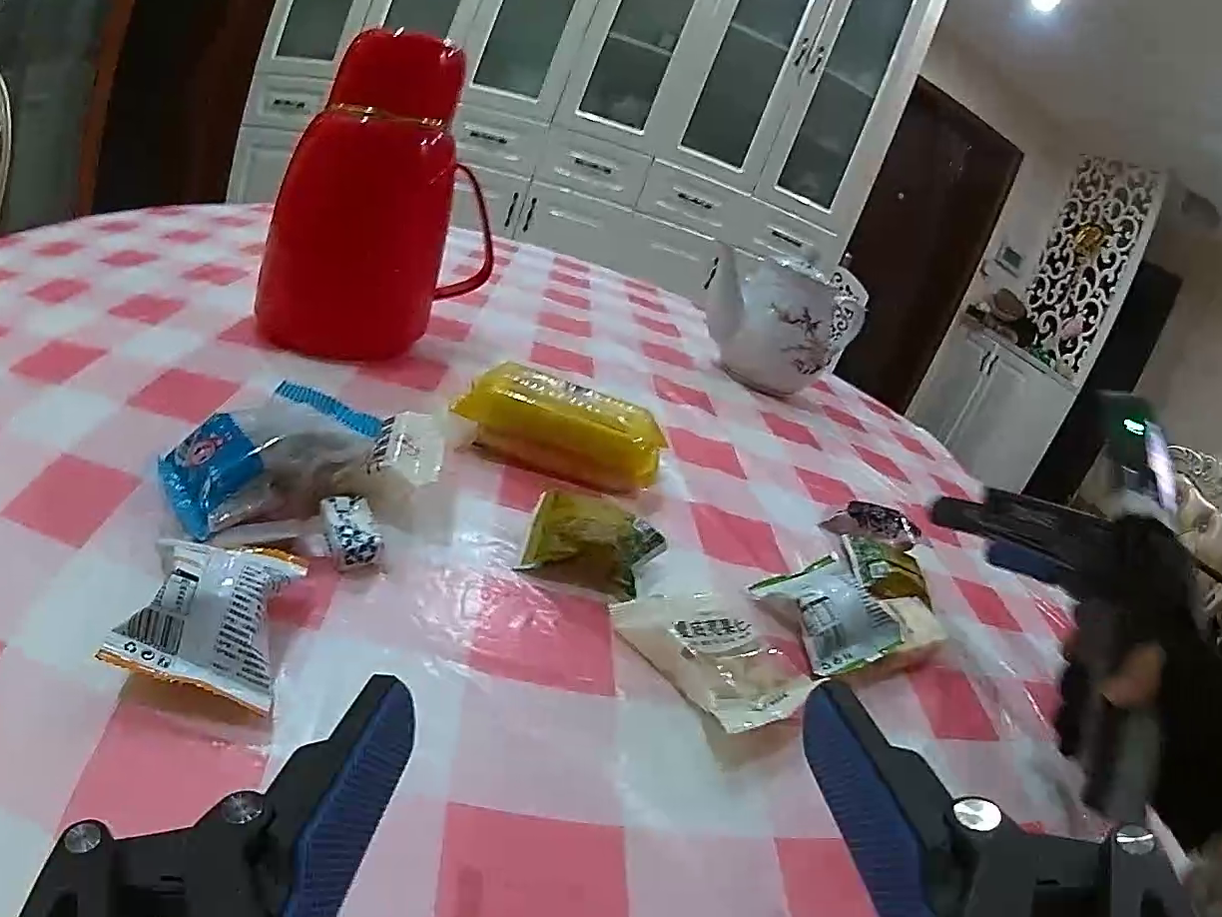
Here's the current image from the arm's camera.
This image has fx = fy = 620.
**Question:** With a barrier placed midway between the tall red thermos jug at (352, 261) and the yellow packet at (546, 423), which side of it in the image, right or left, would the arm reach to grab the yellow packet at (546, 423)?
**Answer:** Right.

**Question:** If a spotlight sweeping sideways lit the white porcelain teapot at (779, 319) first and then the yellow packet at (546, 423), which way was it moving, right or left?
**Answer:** Left.

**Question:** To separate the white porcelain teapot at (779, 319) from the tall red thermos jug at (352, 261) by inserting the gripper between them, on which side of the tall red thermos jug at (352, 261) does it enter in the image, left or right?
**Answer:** Right.

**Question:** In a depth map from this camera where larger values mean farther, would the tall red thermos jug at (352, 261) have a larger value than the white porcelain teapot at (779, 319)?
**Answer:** No.

